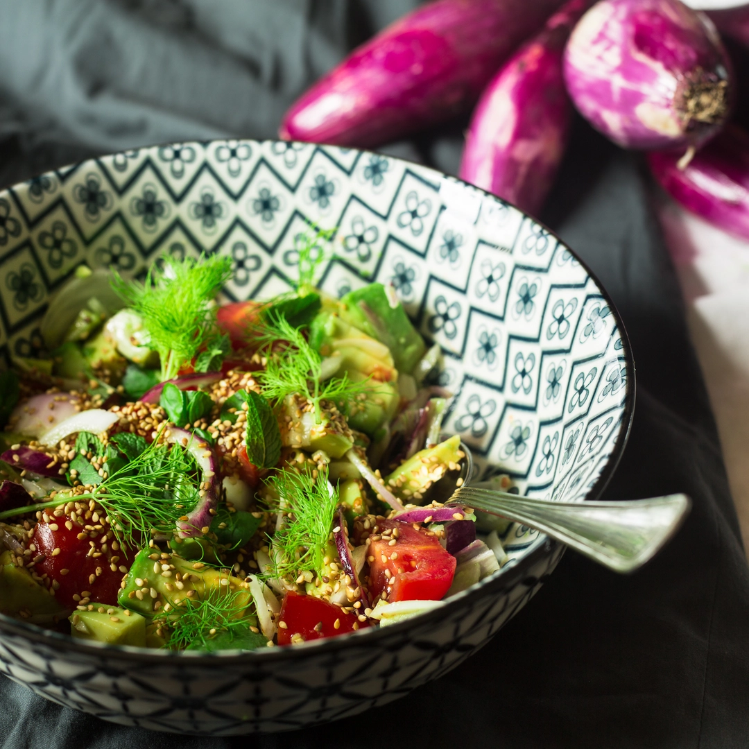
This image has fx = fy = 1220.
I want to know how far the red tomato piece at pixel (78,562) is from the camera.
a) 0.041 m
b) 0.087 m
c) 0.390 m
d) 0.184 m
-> c
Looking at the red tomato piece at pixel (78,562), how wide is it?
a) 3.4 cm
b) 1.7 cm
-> a
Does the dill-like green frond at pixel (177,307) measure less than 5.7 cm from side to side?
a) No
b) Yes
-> b
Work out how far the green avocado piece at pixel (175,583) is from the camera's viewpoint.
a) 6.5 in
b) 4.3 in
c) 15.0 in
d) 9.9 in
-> c
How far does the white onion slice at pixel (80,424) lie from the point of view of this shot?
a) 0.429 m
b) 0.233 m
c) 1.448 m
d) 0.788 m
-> a
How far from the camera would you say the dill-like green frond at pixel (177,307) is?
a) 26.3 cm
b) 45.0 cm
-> b
